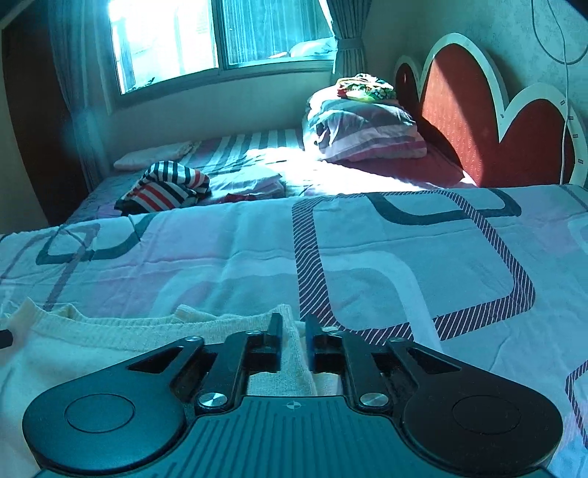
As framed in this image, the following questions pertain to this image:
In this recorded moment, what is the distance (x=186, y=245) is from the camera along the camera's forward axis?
309mm

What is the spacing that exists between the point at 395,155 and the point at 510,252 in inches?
37.46

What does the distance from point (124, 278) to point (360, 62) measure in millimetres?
1749

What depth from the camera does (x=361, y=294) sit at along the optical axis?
9.19 inches

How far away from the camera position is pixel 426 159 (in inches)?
43.09

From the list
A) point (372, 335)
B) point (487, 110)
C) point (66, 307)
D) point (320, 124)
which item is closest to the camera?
point (372, 335)

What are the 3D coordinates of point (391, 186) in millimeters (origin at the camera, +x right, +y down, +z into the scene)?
(356, -243, 930)

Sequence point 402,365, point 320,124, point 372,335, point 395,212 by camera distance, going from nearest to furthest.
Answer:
1. point 402,365
2. point 372,335
3. point 395,212
4. point 320,124

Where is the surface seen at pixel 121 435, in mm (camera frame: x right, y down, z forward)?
(-35, 37, 38)

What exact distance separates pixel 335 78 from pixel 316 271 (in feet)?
5.42

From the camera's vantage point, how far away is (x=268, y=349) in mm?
94

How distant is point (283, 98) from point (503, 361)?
1.81 metres

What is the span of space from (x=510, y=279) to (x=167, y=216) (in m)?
0.44

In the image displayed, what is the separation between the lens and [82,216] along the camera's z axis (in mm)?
1017

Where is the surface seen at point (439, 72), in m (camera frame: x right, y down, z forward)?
(0.685, -0.849, 0.940)

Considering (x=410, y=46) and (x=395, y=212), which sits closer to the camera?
(x=395, y=212)

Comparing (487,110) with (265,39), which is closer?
(487,110)

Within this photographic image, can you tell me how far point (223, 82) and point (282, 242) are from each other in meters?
1.69

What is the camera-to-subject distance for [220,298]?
0.24 meters

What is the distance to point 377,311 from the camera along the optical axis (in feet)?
0.71

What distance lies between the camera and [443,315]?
0.20 metres

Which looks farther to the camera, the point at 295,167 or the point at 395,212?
the point at 295,167

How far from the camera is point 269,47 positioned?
4.751 ft
